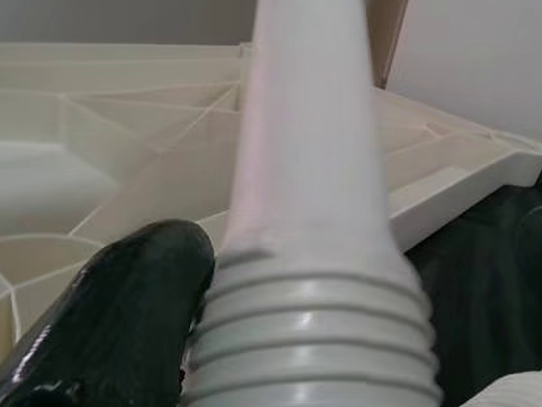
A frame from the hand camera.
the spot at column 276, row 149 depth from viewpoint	10.7 cm.
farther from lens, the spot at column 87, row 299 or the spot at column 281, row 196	The spot at column 281, row 196.
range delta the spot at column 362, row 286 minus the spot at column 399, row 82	-56.1 cm.
